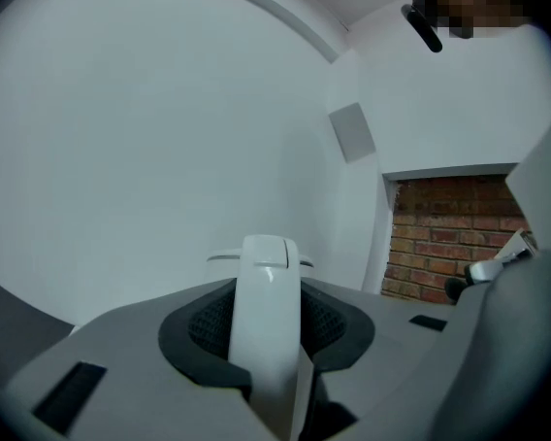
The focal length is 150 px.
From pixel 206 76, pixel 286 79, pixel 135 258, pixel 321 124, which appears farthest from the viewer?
pixel 321 124

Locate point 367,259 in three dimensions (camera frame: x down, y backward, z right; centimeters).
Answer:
(14.0, -47.0, 32.0)

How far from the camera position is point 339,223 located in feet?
1.905

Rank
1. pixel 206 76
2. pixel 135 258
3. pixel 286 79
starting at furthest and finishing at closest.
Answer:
pixel 286 79, pixel 206 76, pixel 135 258

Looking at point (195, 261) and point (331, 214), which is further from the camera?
point (331, 214)

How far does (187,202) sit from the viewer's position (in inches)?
10.48

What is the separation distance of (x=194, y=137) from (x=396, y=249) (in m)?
0.803

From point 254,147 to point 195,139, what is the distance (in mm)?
147

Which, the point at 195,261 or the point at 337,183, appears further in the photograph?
the point at 337,183

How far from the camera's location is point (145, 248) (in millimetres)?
222

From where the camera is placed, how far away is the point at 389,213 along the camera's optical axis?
0.570m

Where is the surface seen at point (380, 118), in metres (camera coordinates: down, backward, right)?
(-0.458, -0.512, 0.499)

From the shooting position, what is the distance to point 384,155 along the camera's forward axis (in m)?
0.502

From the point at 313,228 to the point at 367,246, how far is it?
205 mm

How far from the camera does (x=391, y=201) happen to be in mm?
570

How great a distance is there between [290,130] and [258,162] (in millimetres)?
168

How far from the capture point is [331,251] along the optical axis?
571 mm

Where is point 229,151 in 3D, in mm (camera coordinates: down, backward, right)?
(-161, -306, -106)

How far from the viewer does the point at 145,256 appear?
0.729ft

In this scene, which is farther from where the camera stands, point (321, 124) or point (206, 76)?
point (321, 124)

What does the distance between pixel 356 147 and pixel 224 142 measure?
0.524m

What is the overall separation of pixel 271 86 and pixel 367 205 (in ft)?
1.723

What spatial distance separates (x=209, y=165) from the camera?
0.284 meters
